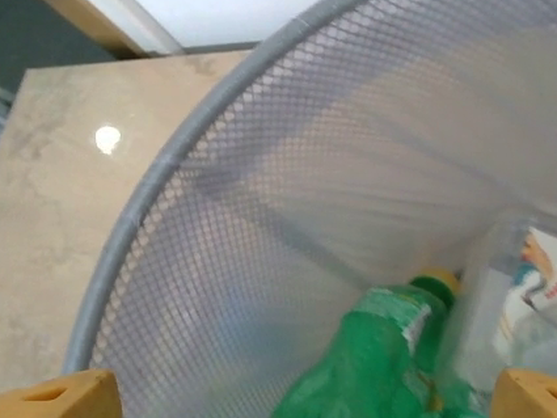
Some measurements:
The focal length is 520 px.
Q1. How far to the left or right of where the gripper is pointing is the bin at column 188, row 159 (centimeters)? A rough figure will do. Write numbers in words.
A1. left: four centimetres

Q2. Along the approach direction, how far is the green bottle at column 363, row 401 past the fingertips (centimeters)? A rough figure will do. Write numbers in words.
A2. nine centimetres

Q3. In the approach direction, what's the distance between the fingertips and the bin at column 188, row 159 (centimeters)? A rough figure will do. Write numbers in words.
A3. nine centimetres

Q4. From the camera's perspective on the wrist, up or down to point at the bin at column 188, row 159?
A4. up

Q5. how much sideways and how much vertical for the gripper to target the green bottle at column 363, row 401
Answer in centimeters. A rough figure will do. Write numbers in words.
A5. right: two centimetres, down: ten centimetres

